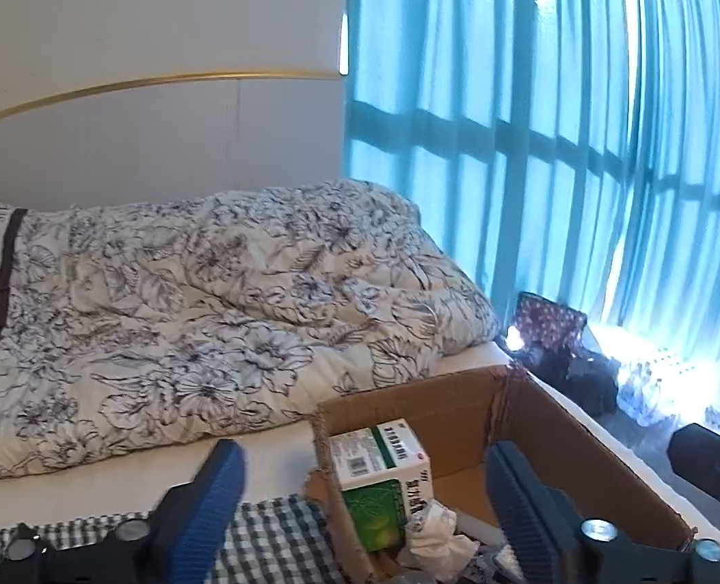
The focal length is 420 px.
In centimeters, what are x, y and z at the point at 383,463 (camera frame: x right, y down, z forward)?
(1.9, 14.0, 32.6)

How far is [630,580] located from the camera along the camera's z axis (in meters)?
0.057

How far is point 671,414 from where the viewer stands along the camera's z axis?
1.399m

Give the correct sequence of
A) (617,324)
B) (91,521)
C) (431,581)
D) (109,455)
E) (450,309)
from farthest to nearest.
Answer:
1. (617,324)
2. (450,309)
3. (109,455)
4. (91,521)
5. (431,581)

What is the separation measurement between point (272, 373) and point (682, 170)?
216.5 centimetres

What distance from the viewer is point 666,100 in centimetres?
158.4

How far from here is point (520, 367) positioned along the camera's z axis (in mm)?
419

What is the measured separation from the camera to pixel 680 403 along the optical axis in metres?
1.379

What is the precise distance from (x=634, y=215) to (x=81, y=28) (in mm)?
2539

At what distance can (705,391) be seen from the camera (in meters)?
1.271

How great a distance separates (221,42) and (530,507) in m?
1.327

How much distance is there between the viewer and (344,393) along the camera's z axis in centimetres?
56.8

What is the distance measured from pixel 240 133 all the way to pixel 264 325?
76.9 cm

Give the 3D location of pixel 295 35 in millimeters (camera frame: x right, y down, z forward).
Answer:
(-196, -796, 1118)

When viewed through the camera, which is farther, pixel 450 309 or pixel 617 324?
pixel 617 324

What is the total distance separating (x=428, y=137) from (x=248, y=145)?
65.2 centimetres

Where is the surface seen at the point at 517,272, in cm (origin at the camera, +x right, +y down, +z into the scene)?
(74.5, -10.2, 190.1)

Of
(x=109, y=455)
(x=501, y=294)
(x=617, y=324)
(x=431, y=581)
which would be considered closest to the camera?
(x=431, y=581)

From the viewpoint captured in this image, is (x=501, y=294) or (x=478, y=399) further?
(x=501, y=294)

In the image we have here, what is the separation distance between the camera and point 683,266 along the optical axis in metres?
1.676

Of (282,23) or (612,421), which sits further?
(612,421)

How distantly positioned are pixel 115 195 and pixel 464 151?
1.222m

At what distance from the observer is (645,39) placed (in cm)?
153.6
